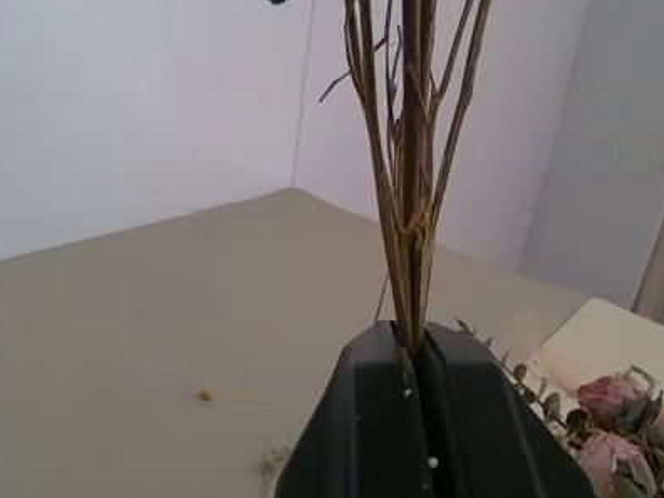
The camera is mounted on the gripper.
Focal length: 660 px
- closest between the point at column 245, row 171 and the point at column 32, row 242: the point at column 32, row 242
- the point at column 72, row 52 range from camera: 579 millimeters
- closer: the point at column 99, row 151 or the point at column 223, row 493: the point at column 223, row 493
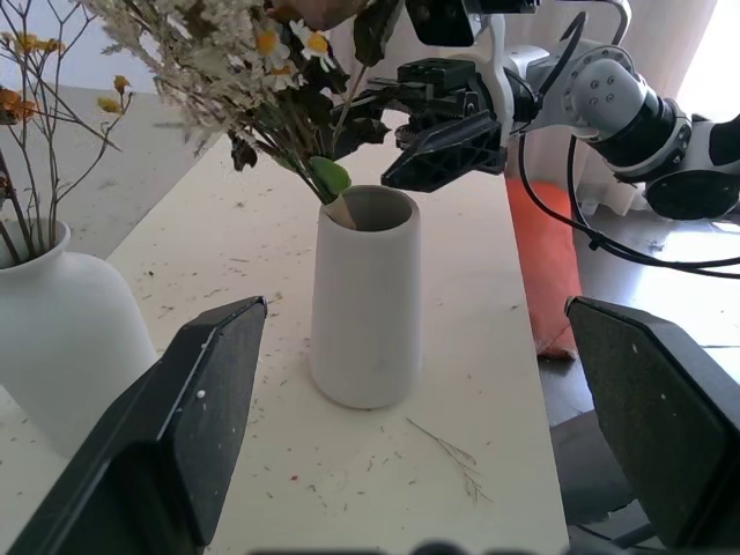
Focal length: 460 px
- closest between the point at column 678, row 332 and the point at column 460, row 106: the point at column 678, row 332
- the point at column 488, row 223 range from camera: 498 millimeters
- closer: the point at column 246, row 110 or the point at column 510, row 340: the point at column 246, row 110
